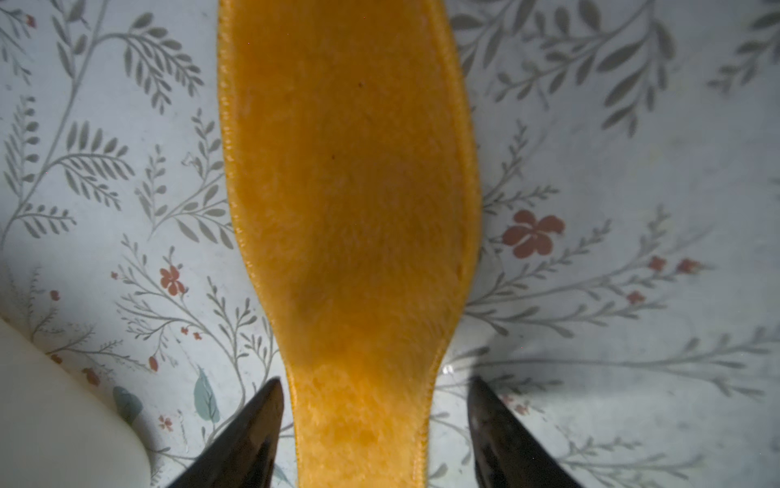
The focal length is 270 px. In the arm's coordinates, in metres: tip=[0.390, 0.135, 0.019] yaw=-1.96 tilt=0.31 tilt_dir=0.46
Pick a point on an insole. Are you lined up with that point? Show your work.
Insole: pixel (353, 187)
Where the gripper would land: (382, 388)
Offset right in the image: about -0.009 m
Offset up in the image: about 0.065 m
Image right, in the arm's axes = (cos(yaw), sin(yaw)) = (cos(-1.96), sin(-1.96)) = (-0.379, -0.925)
Image up, in the arm's axes = (-sin(yaw), cos(yaw)) = (0.925, -0.379)
Move = offset right * image right + offset up * image up = -0.009 * (-0.379, -0.925) + 0.065 * (0.925, -0.379) = (0.064, -0.016) m
New position = tip + move = (0.390, 0.135) + (0.064, -0.016) = (0.454, 0.119) m
Distance to move = sqrt(0.064^2 + (-0.016)^2) = 0.066 m
Lined up (within 0.02 m)? 0.066 >= 0.02, so no
